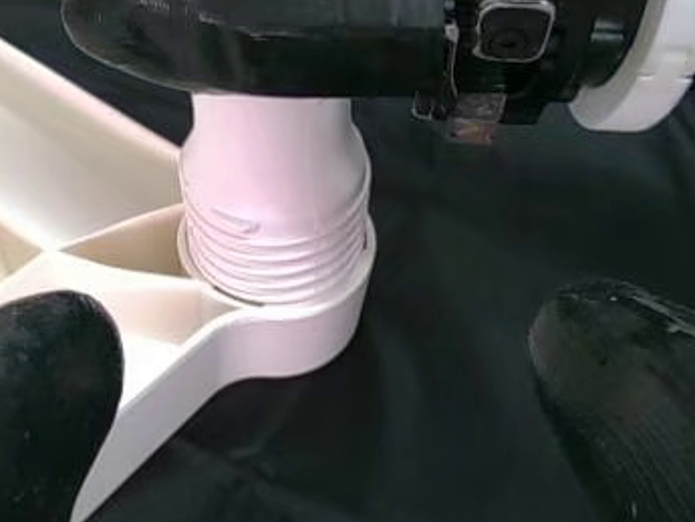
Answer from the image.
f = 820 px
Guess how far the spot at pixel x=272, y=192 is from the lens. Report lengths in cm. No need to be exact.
Its depth is about 20 cm.
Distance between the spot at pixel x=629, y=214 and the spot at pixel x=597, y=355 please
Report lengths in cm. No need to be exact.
Looks like 20 cm.
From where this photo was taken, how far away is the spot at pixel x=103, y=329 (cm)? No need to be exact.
Estimated at 9 cm.
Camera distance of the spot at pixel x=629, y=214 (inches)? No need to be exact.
Somewhere near 11 in.
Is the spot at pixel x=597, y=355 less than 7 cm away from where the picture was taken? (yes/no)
no
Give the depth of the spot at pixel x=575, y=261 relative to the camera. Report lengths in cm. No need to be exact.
About 27 cm.
